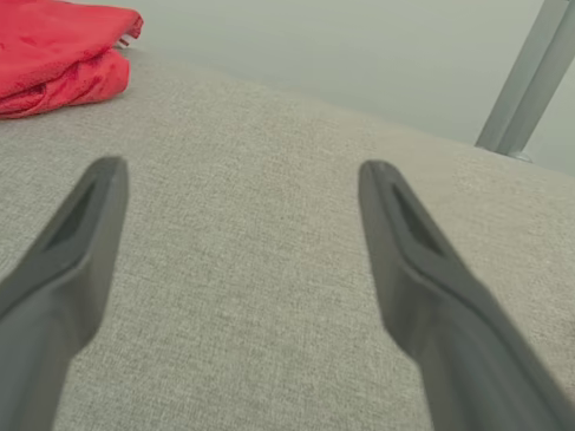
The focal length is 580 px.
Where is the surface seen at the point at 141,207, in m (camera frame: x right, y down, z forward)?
(-0.081, -0.005, 0.315)

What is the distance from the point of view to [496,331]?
2.98 inches

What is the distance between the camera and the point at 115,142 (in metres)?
0.360

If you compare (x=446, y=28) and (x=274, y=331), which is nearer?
(x=274, y=331)

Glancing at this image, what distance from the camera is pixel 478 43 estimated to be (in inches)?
30.54

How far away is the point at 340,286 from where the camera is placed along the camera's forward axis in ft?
1.010

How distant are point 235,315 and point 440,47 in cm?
62.1

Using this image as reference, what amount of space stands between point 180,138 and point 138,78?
4.18 inches

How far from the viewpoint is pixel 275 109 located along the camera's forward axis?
46.1 cm

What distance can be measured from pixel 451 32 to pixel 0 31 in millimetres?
588

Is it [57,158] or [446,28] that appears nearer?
[57,158]

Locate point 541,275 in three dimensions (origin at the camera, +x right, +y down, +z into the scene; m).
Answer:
(0.149, 0.034, 0.364)

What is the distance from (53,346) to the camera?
0.241ft

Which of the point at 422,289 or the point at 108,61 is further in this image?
the point at 108,61

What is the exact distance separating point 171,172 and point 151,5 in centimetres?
52.7

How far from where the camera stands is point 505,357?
0.073 metres

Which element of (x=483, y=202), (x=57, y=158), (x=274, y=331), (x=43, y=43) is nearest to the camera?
(x=274, y=331)

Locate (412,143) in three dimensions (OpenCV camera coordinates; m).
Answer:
(0.101, -0.060, 0.483)

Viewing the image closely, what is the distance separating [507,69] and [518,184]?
0.383 m

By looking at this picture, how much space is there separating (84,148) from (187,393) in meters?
0.177

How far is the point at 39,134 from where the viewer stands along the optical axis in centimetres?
34.7

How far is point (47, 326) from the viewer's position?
0.236 feet

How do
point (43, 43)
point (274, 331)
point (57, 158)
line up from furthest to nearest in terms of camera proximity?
1. point (43, 43)
2. point (57, 158)
3. point (274, 331)
